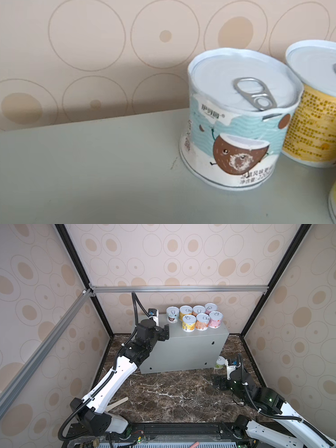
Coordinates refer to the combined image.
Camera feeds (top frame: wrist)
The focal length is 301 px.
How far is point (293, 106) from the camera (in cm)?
17.4
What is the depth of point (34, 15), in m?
0.393
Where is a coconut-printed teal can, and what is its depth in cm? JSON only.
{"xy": [237, 126], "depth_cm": 17.3}
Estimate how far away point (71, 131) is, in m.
0.233
